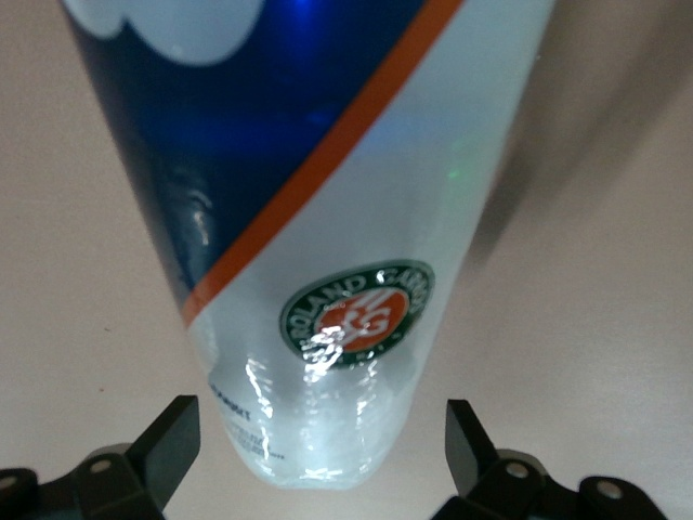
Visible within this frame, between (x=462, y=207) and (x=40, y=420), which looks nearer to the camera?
(x=462, y=207)

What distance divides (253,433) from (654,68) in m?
0.148

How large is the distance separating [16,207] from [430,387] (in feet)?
0.698

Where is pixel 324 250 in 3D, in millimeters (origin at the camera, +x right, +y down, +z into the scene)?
(-4, -2, 61)

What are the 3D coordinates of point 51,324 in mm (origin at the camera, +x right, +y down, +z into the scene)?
(-146, 29, 203)

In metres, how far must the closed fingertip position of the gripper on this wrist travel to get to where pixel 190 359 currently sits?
0.097

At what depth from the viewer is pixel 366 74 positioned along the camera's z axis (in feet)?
0.144

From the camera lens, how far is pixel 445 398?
0.255 meters

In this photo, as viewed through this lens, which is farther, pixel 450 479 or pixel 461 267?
pixel 450 479

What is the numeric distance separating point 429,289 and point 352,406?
40 mm

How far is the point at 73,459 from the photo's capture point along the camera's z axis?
34.4 centimetres

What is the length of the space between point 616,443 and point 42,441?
428mm

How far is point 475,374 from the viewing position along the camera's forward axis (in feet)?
0.765

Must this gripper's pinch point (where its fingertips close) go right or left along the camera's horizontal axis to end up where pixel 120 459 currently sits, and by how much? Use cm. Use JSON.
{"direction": "left", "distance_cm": 4.9}

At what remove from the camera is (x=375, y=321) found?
0.254 ft

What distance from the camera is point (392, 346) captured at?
0.285ft

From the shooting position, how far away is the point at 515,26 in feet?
0.155

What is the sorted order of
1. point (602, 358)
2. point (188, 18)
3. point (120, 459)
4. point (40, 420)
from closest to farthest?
point (188, 18), point (120, 459), point (602, 358), point (40, 420)

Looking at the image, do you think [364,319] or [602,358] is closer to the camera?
[364,319]

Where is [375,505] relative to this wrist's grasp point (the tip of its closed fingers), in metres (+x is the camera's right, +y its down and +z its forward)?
(0.037, 0.188, 0.269)

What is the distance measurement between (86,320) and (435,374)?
0.181 meters

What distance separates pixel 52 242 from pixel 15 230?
0.041 feet

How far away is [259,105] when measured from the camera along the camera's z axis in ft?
0.150

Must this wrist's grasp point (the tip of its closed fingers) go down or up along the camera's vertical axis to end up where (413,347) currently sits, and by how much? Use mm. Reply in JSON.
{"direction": "up", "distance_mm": 44}

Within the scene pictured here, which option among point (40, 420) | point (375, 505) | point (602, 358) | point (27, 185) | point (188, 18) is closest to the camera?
point (188, 18)

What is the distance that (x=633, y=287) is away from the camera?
7.00 inches

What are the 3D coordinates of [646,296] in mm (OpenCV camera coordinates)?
(130, 14, 182)
